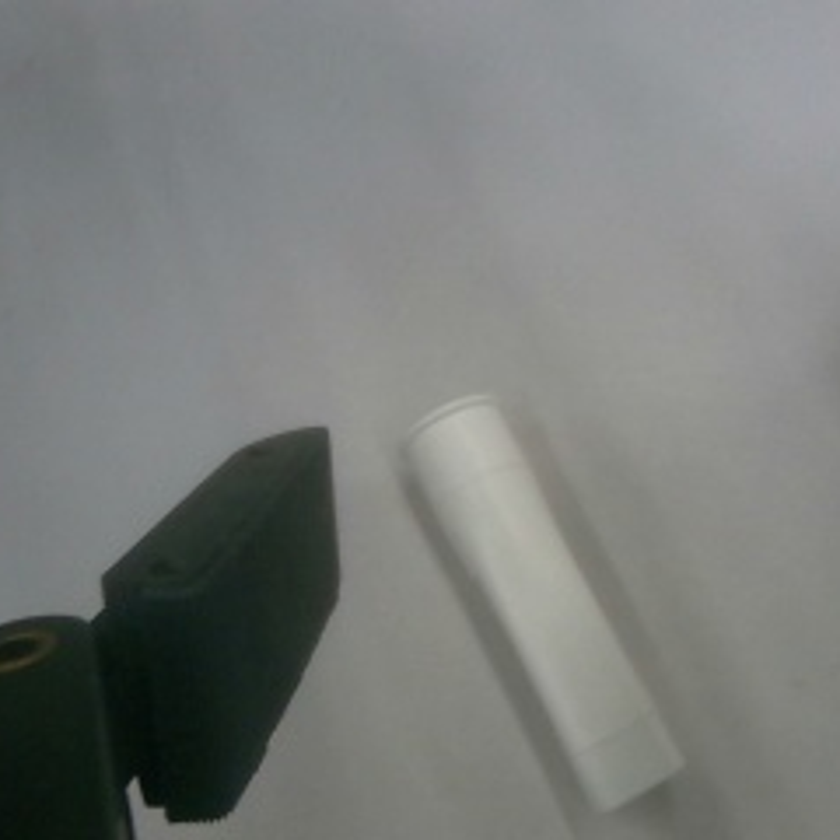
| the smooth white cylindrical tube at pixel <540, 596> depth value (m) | 0.157 |
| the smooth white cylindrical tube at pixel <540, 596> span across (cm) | 1.9 |
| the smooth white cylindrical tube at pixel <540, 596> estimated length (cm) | 8.8 |
